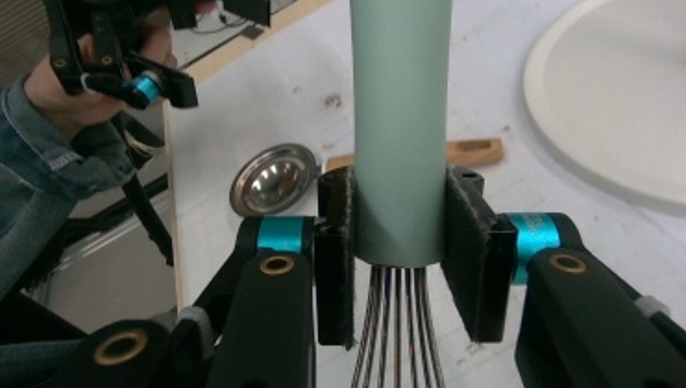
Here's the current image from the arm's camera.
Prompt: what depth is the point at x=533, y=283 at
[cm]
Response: 6.7 cm

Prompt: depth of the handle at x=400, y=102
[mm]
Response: 84 mm

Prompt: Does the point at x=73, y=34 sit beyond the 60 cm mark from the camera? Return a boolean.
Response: False

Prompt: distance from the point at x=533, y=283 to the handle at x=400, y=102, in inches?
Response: 1.7 in

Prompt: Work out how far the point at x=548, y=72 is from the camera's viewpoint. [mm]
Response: 267 mm

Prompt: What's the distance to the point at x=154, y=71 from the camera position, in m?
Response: 0.225 m

